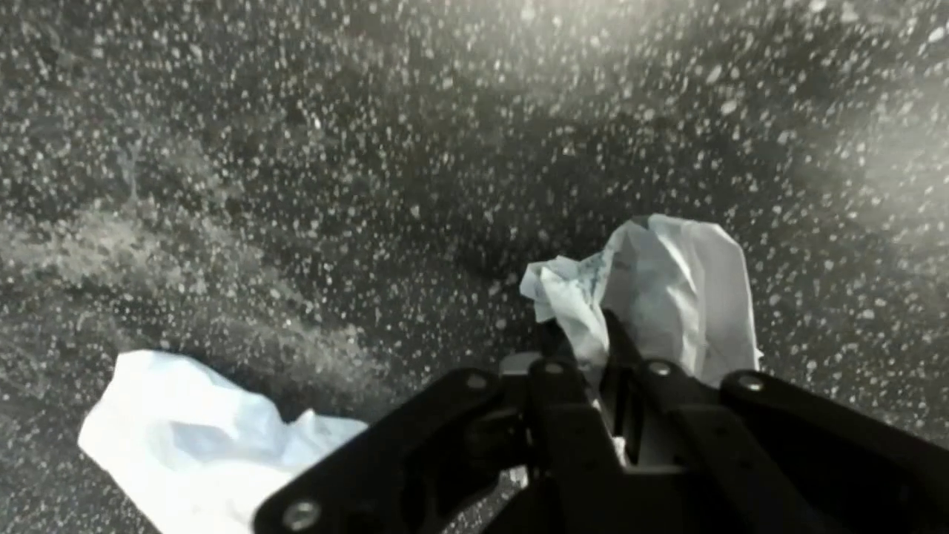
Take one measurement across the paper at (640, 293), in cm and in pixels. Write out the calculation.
True span ~ 6.8 cm
Endpoints: (524, 277), (752, 309)
Apparent span = sqrt((752 - 524)**2 + (309 - 277)**2) = 230 px
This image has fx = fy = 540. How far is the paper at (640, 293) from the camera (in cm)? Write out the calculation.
Depth = focal length * true span / apparent span = 540 * 6.8 / 230 = 16.0 cm
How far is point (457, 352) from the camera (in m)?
0.199
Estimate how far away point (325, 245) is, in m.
0.196
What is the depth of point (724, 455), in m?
0.091
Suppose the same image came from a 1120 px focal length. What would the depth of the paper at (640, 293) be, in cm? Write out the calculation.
Depth = focal length * true span / apparent span = 1120 * 6.8 / 230 = 33.1 cm
